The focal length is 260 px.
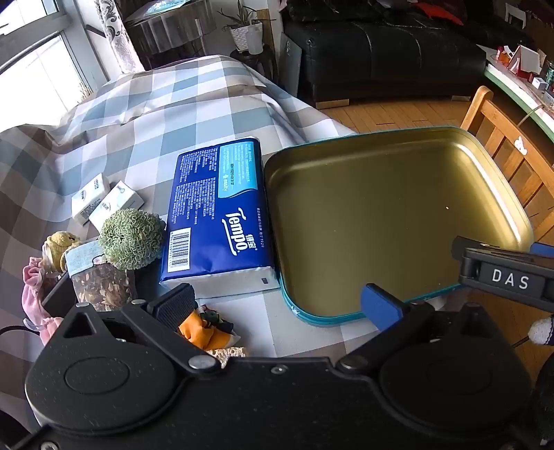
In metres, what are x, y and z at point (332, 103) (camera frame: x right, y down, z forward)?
(0.218, -0.512, 0.983)

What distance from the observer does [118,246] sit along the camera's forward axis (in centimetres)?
18.2

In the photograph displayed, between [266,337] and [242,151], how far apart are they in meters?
0.18

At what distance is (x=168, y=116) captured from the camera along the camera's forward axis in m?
0.41

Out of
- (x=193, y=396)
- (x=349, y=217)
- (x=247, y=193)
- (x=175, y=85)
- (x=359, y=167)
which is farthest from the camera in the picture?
(x=175, y=85)

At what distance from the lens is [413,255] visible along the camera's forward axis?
232 mm

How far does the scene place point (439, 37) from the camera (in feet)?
2.46

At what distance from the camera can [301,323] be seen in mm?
218

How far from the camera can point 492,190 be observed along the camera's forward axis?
9.78 inches

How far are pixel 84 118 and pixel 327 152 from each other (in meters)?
0.58

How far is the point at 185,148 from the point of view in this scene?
0.36 metres

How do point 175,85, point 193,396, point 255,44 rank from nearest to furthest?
1. point 193,396
2. point 175,85
3. point 255,44

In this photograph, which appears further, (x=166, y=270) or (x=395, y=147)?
(x=395, y=147)

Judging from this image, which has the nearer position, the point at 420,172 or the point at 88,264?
the point at 88,264

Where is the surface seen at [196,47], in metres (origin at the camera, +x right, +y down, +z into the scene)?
(-0.292, -0.623, 0.712)

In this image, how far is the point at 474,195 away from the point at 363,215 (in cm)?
15.7

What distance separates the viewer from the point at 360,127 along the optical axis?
3.037 feet

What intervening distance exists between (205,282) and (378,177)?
22.2cm

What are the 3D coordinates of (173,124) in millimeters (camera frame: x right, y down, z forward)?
(-189, -178, 404)

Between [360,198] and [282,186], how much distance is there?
0.295 feet

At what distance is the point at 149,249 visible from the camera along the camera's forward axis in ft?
0.65

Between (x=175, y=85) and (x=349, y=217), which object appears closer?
(x=349, y=217)

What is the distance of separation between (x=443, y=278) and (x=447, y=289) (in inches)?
1.42
